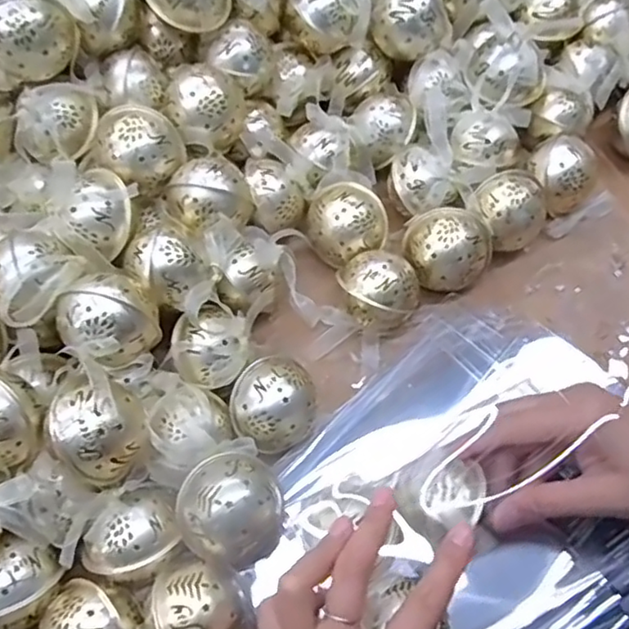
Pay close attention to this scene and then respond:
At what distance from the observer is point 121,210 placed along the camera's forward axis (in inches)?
15.75

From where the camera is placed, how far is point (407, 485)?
349mm

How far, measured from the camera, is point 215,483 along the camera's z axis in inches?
13.66

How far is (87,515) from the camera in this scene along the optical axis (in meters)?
0.349

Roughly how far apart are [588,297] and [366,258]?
0.574ft

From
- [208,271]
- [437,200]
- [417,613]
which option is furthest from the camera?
[437,200]

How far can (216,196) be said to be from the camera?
41.0cm

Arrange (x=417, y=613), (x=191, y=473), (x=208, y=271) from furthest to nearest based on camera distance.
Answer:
(x=208, y=271), (x=191, y=473), (x=417, y=613)

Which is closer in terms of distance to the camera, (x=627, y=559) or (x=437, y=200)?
(x=627, y=559)

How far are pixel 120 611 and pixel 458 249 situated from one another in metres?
0.305

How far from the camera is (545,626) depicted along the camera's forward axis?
36.5cm

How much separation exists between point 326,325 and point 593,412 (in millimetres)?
192

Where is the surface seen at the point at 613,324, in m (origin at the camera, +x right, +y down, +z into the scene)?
(0.218, 0.007, 0.465)

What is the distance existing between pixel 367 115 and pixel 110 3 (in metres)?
0.192

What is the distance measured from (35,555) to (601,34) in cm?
56.4

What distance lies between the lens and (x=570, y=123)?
49.8cm

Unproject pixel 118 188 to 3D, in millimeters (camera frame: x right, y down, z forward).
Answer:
(-123, -78, 403)

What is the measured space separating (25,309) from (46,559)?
0.142 meters

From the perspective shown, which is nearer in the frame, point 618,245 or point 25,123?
point 25,123

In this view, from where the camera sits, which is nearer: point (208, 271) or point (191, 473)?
point (191, 473)

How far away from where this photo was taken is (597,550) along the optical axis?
38.0 centimetres

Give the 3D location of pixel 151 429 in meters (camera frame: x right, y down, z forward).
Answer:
(-0.094, 0.067, 0.363)

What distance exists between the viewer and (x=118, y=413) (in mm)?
342
